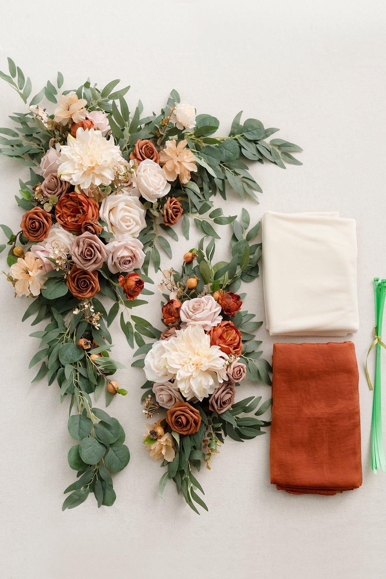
Input: From the image, estimate how long the floral arrangement located at (204, 362) really is.
Output: 555 mm, roughly.
Input: how long the folded terracotta fabric located at (315, 419) in real life
Output: 289 mm end to end.
Input: Measure the width of the folded terracotta fabric located at (315, 419) from the image.
Output: My estimate is 168 mm.
Input: How wide is the cream peony bloom located at (194, 362), so I know how far to open the claw?
Output: Something like 140 mm.
